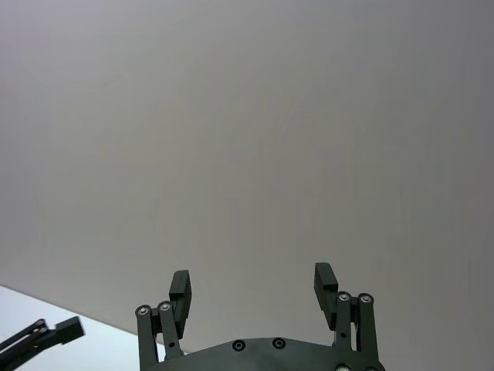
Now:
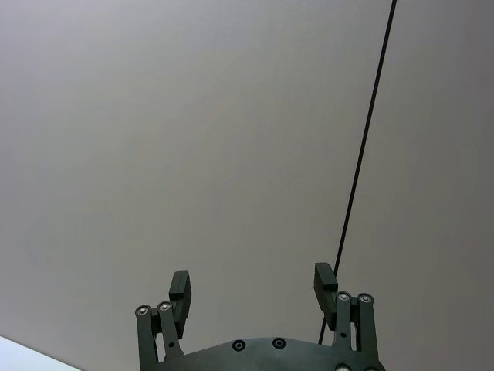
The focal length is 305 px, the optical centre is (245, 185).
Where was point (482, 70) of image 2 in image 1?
out of view
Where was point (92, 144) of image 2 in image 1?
[154, 97]
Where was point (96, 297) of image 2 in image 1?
[193, 274]
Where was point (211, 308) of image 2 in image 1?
[336, 268]
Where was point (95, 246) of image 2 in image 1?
[180, 216]
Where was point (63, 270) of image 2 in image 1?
[152, 250]
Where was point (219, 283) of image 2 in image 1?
[343, 234]
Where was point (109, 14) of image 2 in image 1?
out of view
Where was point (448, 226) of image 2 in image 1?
out of view
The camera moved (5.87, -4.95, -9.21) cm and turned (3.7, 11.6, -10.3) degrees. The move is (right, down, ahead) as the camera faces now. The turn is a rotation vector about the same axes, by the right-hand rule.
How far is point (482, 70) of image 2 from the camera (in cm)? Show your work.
In image 1: out of view, so can't triangulate
Depth ≈ 28.9 cm
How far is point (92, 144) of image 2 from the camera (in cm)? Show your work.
In image 1: (154, 97)
Lens distortion: small
Corrected for the turn = (154, 97) rotated by (-3.7, -11.6, 10.3) degrees = (102, 90)
Disparity in y = 90 - 144 = -54 px
Pixels from centre = 90 - 185 = -95 px
Depth = (focal length · move down - pixels from centre · move ahead) / disparity = (305 · (-4.95) - (-95) · (-9.21)) / (-54) = (-1509.75 - 874.95) / (-54) = -2384.7 / (-54) = 44.2 cm
